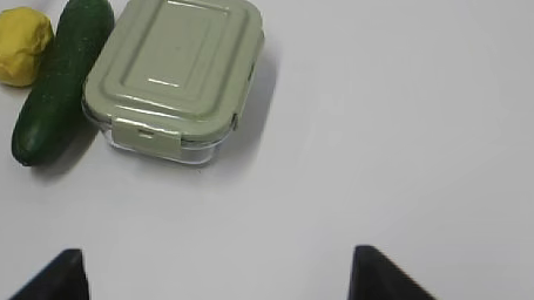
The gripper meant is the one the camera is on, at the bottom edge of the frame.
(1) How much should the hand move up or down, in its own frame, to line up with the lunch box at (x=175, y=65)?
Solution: Down 0.025 m.
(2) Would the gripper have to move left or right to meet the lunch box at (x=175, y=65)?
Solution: Left.
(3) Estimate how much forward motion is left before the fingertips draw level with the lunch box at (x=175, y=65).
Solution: Roughly 0.282 m.
